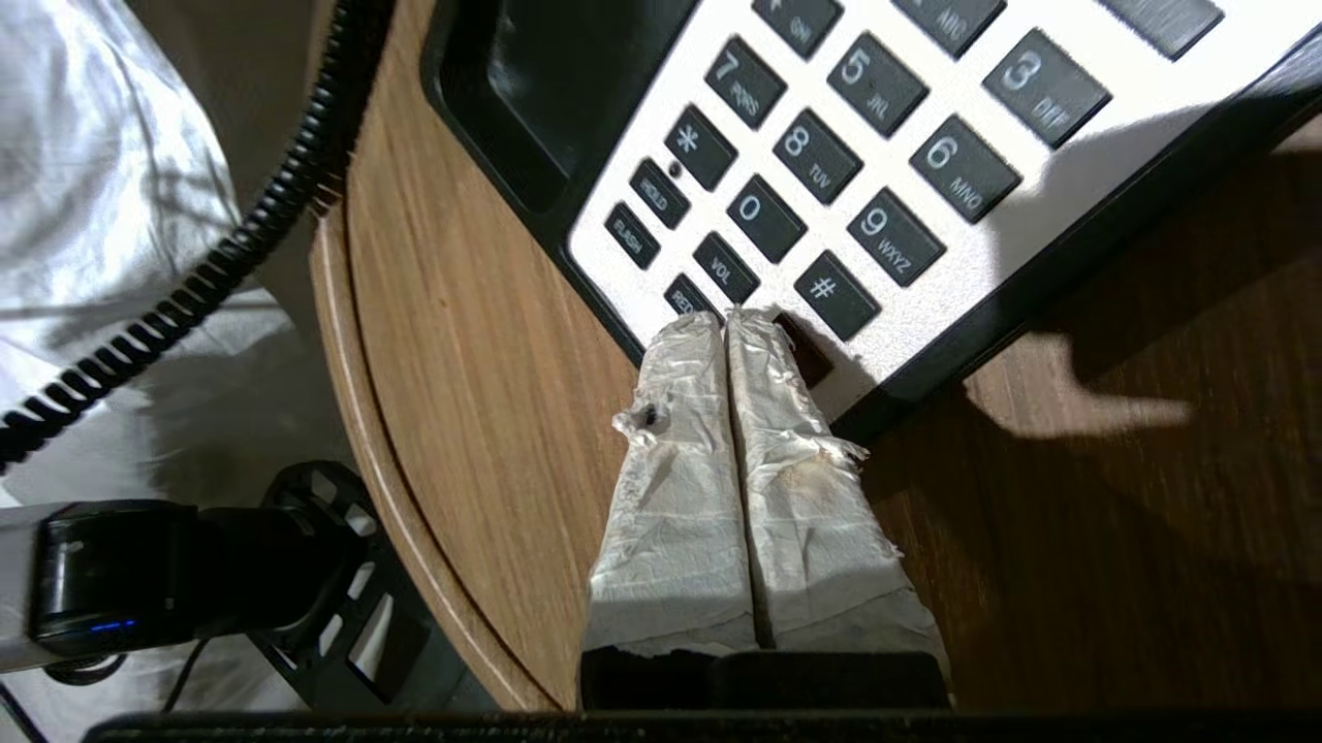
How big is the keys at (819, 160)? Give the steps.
Actual size: about 1.5 cm
Edge pixels: (788, 129), (845, 186)
Size in the image = sqrt((845 - 788)^2 + (186 - 129)^2) = 81 px
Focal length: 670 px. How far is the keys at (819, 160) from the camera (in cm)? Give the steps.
Distance = focal length * actual size / size in the image = 670 * 1.5 / 81 = 12.4 cm
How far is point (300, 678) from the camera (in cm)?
48.7
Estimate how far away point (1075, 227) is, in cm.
9.7
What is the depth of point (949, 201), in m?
0.104
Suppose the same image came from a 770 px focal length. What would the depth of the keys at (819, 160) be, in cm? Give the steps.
Distance = focal length * actual size / size in the image = 770 * 1.5 / 81 = 14.3 cm
